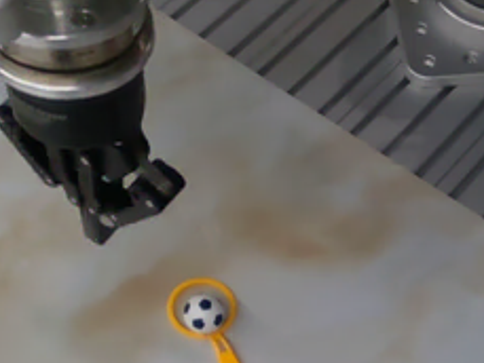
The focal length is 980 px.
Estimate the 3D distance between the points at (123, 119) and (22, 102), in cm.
5.3
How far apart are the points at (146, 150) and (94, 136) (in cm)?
4.3
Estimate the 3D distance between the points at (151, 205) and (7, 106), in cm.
11.2
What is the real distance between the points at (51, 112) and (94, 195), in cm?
8.7
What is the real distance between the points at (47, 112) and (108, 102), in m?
0.032
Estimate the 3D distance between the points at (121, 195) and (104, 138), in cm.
8.1
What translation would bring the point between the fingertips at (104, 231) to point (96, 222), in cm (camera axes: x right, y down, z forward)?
0.1, -0.3, -2.9
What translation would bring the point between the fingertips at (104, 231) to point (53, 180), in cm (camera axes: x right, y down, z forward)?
-2.3, -2.9, -4.3
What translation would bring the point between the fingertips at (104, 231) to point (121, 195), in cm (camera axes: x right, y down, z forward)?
2.0, -1.9, -5.0
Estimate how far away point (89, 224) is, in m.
0.634
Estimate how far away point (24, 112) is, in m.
0.516
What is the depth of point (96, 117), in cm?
51.0
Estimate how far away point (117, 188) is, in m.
0.609
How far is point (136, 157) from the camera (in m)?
0.555
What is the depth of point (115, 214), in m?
0.597
